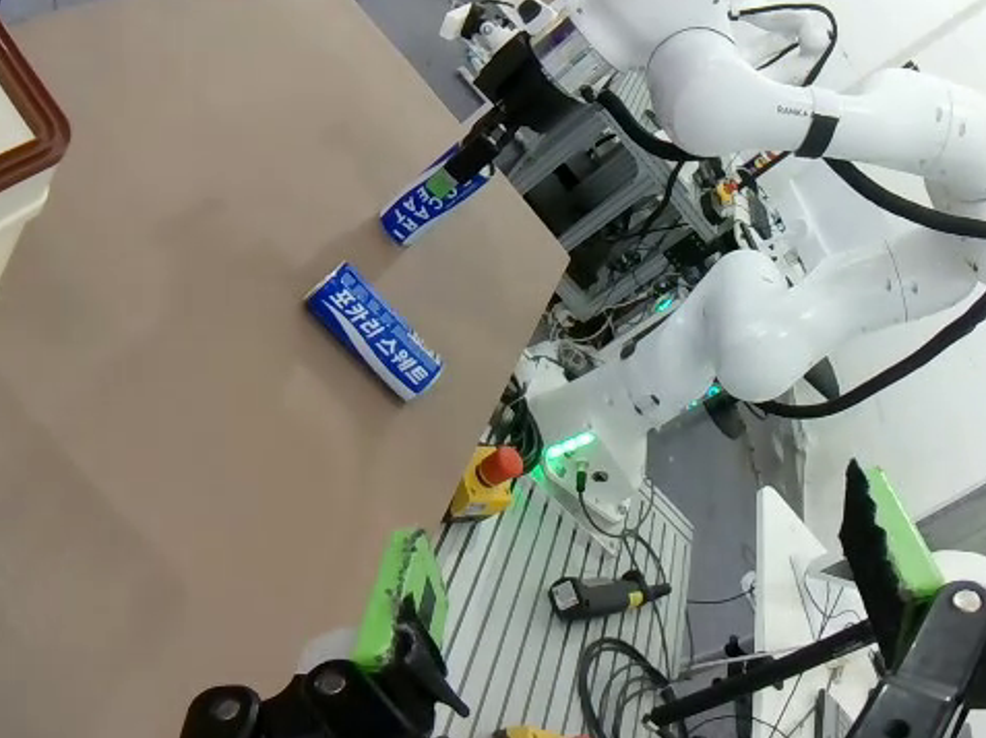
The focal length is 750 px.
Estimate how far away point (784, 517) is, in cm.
134.8
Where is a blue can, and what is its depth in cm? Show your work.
Pixel: (344, 300)
Edges: (322, 281), (429, 387)
Size in the image = sqrt((429 - 322)^2 + (387 - 281)^2) = 151 px
Physical size: about 13.3 cm
Distance from the camera = focal length * physical size / size in the image = 750 * 13.3 / 151 = 66.1 cm
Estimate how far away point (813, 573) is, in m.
1.27
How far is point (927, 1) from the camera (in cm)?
356.4
